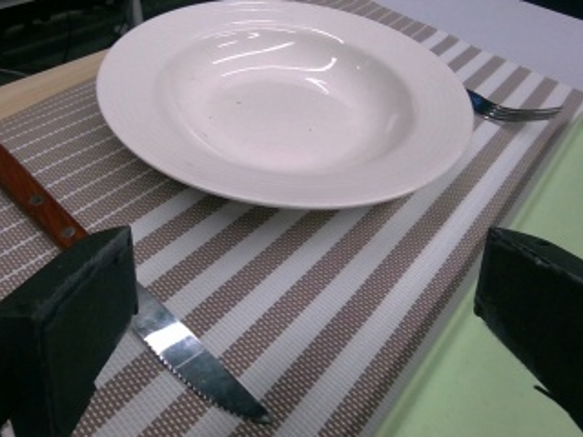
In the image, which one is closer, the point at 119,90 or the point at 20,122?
the point at 119,90

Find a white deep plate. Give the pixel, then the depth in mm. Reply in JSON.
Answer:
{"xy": [286, 97], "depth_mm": 259}

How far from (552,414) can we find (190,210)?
17.6 centimetres

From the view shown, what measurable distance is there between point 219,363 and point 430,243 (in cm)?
11.9

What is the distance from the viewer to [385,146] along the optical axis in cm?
22.3

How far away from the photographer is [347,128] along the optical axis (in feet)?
0.808

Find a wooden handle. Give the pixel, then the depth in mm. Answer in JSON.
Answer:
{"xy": [20, 186], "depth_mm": 185}

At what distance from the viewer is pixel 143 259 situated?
6.97 inches

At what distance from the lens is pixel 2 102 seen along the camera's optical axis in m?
0.267

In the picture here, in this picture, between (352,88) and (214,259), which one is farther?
(352,88)

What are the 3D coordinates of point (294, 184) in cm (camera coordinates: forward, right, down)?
(17.7, 0.1, -1.5)

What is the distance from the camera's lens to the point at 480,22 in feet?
1.326

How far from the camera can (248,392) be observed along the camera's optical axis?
0.146 metres

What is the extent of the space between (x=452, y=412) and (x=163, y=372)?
10.9 centimetres

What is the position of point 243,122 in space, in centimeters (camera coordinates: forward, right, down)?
(23.8, -2.9, -5.8)

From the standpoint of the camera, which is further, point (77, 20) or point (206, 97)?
point (77, 20)

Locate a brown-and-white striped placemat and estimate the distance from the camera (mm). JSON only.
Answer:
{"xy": [321, 264], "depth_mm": 187}

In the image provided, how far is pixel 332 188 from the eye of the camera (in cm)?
17.6

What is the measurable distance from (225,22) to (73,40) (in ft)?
4.720

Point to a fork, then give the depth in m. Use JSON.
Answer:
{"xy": [512, 111], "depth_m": 0.289}

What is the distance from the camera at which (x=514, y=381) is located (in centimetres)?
16.0
